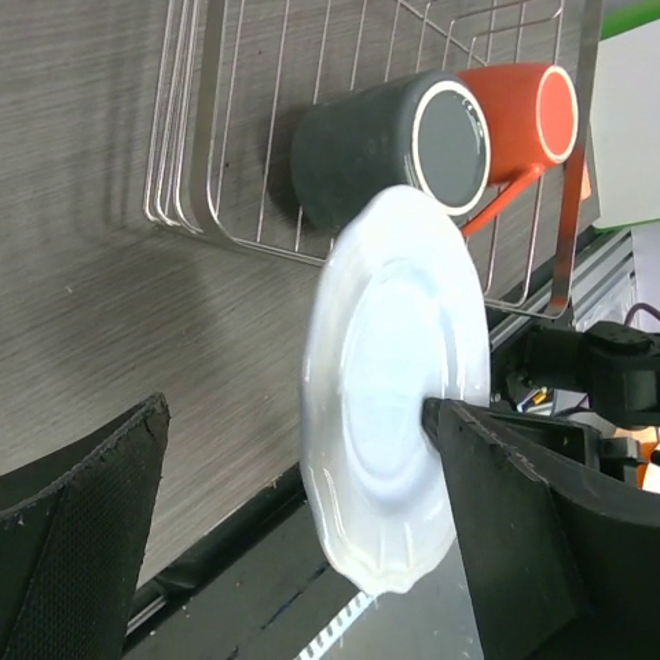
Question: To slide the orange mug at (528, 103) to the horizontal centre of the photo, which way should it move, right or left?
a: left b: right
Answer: a

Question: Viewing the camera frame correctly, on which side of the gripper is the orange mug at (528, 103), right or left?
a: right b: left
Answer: a

